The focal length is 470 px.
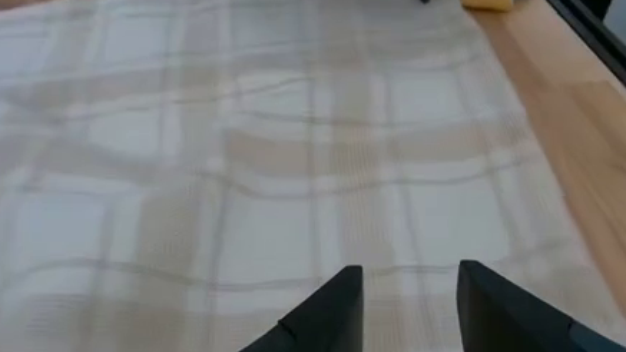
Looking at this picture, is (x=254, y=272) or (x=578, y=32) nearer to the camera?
(x=254, y=272)

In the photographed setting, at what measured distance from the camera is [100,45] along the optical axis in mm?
303

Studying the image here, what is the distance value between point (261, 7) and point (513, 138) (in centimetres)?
18.6

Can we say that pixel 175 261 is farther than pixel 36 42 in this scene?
No

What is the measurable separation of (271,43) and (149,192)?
120 millimetres

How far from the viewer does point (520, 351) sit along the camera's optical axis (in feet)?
0.222

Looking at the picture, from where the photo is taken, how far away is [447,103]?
235 mm

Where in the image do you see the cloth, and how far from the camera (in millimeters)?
(241, 159), 225 millimeters

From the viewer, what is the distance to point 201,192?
21.3 centimetres

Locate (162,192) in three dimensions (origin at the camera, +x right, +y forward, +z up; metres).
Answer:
(-0.066, 0.216, -0.008)

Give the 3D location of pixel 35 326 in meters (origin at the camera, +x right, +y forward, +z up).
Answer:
(-0.101, 0.179, -0.056)

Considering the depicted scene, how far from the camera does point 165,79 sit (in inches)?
10.71

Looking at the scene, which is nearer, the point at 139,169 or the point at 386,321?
the point at 386,321

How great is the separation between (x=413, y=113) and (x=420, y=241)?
0.077 meters

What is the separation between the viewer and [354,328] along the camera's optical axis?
0.275ft

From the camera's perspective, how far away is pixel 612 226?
0.572 ft

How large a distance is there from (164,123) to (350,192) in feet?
0.350

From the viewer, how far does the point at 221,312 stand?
0.568 feet
